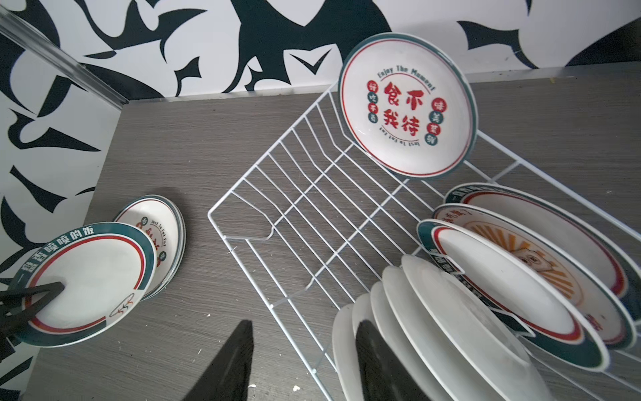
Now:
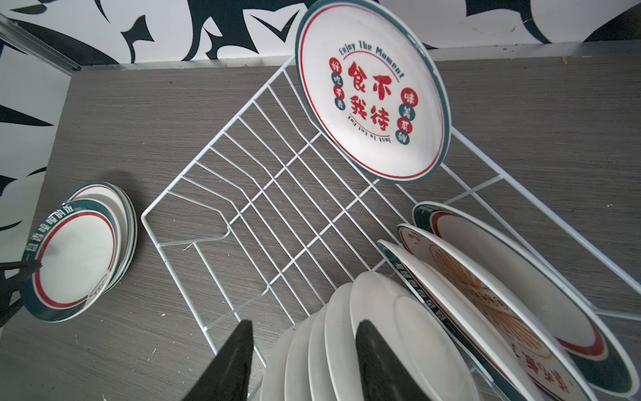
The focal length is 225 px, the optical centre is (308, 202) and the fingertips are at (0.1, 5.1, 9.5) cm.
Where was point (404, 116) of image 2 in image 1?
[433, 120]
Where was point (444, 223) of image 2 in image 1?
[478, 202]
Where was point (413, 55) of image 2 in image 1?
[446, 72]
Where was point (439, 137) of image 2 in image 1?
[466, 134]
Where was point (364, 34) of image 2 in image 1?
[402, 60]
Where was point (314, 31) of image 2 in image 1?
[358, 61]
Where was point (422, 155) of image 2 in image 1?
[450, 152]
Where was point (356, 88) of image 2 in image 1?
[390, 103]
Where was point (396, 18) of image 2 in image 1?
[433, 45]
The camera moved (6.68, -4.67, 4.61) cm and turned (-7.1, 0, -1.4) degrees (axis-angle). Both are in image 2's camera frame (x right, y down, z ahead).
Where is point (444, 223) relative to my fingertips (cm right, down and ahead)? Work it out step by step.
Match in image 1: (478, 202)
Lens distortion: small
With the camera's turn undone = (478, 202) rotated by (7.1, 0, 1.4) degrees = (479, 178)
Shift in y = 178 - 223 = -45 px
Pixels from centre = 178 - 202 = -24 px
Depth = (focal length * move down - pixels from centre * move ahead) / shift = (225 * (-4.67) - (-24) * 4.61) / (-45) = (-1050.75 - (-110.64)) / (-45) = -940.11 / (-45) = 20.9 cm
Right of the camera ≈ 12.7 cm
Down from the camera ≈ 1.8 cm
Offset = (right, down, depth) - fingertips = (12.7, 1.8, 20.9) - (0.1, 5.1, 9.5) = (12.6, -3.3, 11.4) cm
Between the fingers? no
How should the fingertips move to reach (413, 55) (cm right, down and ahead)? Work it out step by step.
Match in image 1: (446, 72)
Lens distortion: small
With the camera's turn undone = (446, 72) rotated by (7.1, 0, 1.4) degrees = (461, 36)
Shift in x = 461 - 413 = 48 px
Pixels from centre = 461 - 308 = 153 px
Depth = (focal length * move right - pixels from centre * move ahead) / shift = (225 * 6.68 - 153 * 4.61) / 48 = (1503 - 705.33) / 48 = 797.67 / 48 = 16.6 cm
Right of the camera ≈ 7.8 cm
Down from the camera ≈ -10.1 cm
Offset = (right, down, depth) - fingertips = (7.8, -10.1, 16.6) - (0.1, 5.1, 9.5) = (7.7, -15.2, 7.1) cm
Between the fingers? no
